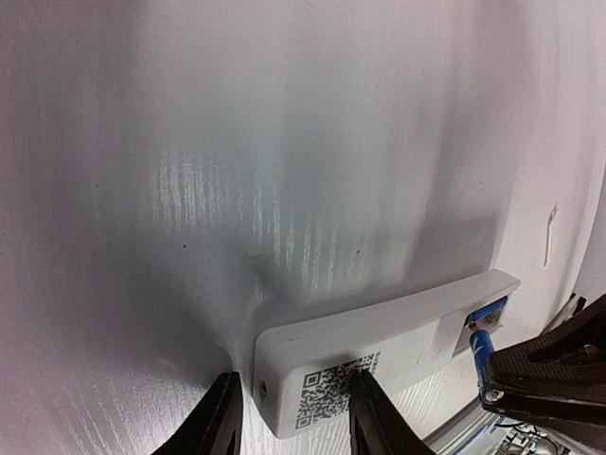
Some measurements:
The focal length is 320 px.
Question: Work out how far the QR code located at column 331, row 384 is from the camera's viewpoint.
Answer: 3.5 in

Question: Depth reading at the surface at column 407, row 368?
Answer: 4.2 in

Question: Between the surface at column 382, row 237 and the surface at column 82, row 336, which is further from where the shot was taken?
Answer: The surface at column 382, row 237

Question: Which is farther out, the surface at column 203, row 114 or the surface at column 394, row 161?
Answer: The surface at column 394, row 161

